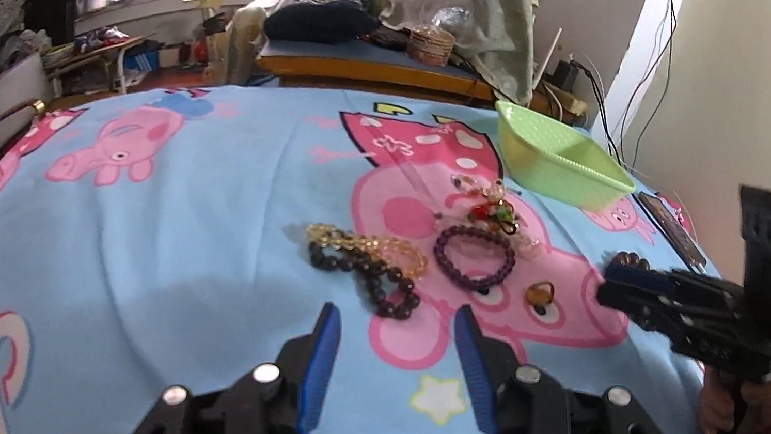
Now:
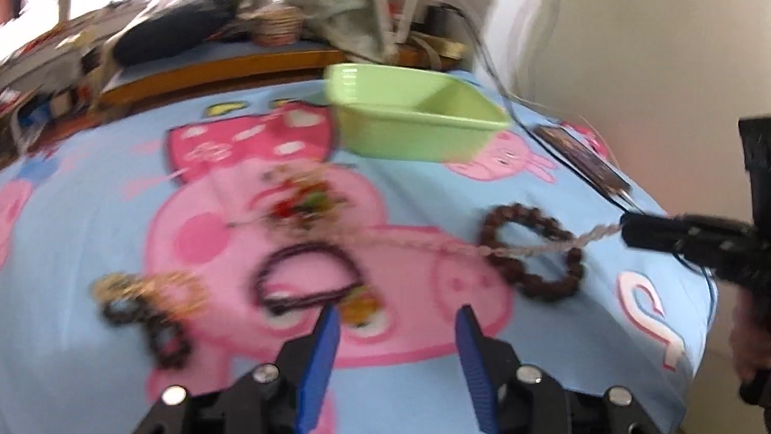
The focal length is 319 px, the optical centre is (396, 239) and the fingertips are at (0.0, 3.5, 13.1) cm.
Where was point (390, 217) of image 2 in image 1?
[552, 241]
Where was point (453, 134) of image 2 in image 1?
[597, 188]
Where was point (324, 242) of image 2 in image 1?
[503, 245]
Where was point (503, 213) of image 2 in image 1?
[624, 257]
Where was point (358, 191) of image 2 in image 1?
[527, 214]
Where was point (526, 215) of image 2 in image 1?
[637, 264]
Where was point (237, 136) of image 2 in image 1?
[417, 139]
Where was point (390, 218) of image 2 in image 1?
[552, 241]
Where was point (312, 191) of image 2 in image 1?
[499, 206]
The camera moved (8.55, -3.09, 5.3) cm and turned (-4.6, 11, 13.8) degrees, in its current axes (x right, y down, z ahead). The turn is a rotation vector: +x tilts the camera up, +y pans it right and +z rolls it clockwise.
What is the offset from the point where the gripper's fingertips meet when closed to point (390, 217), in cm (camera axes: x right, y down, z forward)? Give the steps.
Same point in image 1: (552, 241)
Lens distortion: too large to triangulate
Depth: about 22.6 cm
Right of the camera = (x - centre x) * depth / focal length = (390 - 396) * 22.6 / 319 = -0.4 cm
Down from the camera = (y - centre y) * depth / focal length = (217 - 239) * 22.6 / 319 = -1.6 cm
Offset = (right, down, depth) - fingertips = (-0.4, -1.6, 22.6) - (0.0, 3.5, 13.1) = (-0.4, -5.1, 9.5) cm
Between the fingers? no
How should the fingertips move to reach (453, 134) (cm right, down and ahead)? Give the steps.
Same point in image 1: (597, 188)
Lens distortion: too large to triangulate
Depth: about 26.6 cm
Right of the camera: about 5.0 cm
Down from the camera: about -9.2 cm
Offset = (right, down, depth) - fingertips = (5.0, -9.2, 26.6) - (0.0, 3.5, 13.1) = (5.0, -12.7, 13.5) cm
Between the fingers? no
